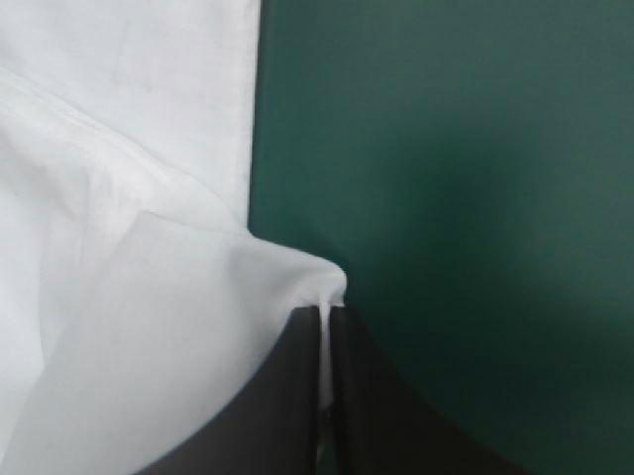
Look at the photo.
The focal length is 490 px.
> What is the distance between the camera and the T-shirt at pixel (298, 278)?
128 millimetres
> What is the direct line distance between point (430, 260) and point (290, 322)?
41 millimetres
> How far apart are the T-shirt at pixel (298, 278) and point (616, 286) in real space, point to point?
76 millimetres
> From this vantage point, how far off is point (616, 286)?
116 millimetres
